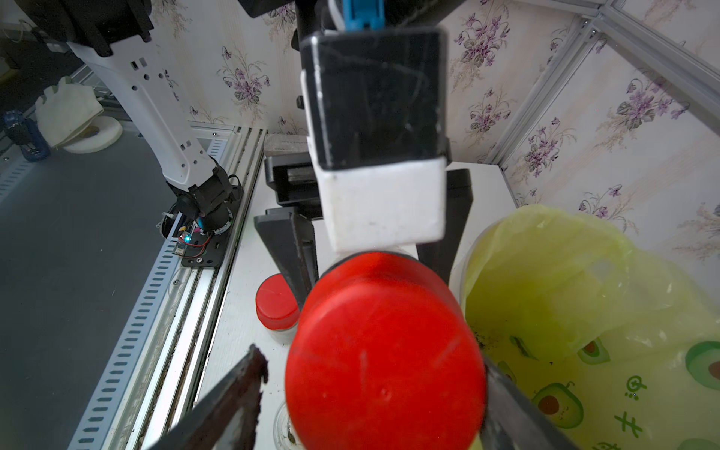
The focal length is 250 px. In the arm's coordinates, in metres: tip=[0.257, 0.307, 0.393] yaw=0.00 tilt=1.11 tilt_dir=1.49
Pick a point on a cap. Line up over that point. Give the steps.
Cap: at (385, 362)
Going straight down, the gripper lands at: (364, 367)
Gap right in the picture ~ 0.001 m
Gap up in the picture ~ -0.003 m
Picture right, in the arm's axes = (cos(yaw), sin(yaw)) = (cos(0.00), sin(0.00)) = (1.000, 0.000)
Picture up, in the arm's axes = (-sin(yaw), cos(yaw)) = (0.000, 1.000)
Move = gap right * picture right + gap up * picture up = 0.001 * (1.000, 0.000) + (-0.003) * (0.000, 1.000) = (0.001, -0.003) m
New position = tip + move = (0.257, 0.307) + (0.001, -0.003) = (0.258, 0.304) m
Length of the move = sqrt(0.001**2 + (-0.003)**2) = 0.003 m
Lined up before the move (within 0.02 m)? 0.003 < 0.02, so yes
